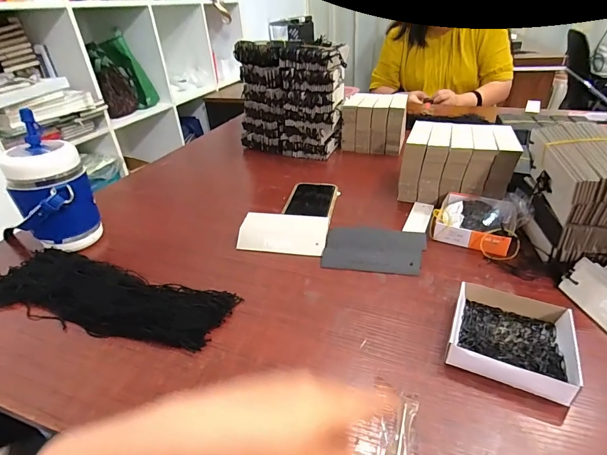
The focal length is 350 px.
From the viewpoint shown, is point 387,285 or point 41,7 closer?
point 387,285

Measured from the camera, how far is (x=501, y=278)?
436mm

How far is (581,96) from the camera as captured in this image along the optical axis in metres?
1.868

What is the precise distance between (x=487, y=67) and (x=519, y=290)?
1.146 meters

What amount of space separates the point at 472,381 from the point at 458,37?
1.328 m

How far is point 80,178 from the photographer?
494 mm

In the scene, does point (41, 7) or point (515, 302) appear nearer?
point (515, 302)

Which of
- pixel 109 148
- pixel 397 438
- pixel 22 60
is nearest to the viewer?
pixel 397 438

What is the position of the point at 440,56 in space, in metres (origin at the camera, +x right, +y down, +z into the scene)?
(0.513, -0.639, 1.308)

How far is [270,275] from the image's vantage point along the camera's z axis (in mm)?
468

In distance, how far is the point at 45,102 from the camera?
127.9 cm

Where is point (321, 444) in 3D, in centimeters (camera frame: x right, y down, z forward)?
(1.0, 11.9, 19.3)

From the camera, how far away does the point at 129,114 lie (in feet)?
5.660

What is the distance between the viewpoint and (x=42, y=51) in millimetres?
1374

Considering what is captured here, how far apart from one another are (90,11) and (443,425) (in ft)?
6.420

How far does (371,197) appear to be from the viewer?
621 millimetres

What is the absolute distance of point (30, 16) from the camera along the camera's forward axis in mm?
1298

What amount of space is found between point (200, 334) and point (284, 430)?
0.693 feet

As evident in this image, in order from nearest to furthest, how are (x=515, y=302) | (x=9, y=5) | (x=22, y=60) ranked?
(x=515, y=302) < (x=9, y=5) < (x=22, y=60)

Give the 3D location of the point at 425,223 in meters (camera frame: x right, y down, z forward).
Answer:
(0.190, -0.006, 0.547)

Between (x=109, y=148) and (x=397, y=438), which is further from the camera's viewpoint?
(x=109, y=148)

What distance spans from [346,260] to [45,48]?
5.074 feet

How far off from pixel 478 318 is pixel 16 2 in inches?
61.97
